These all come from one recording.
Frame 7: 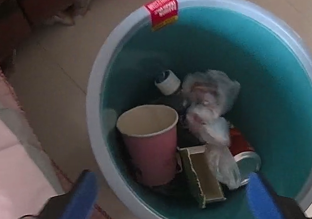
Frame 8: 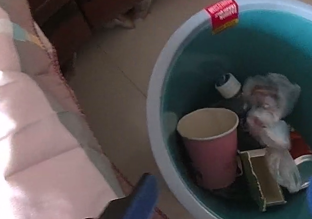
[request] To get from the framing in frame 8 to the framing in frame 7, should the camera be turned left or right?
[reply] Right.
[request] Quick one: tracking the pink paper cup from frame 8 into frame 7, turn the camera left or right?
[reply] Left.
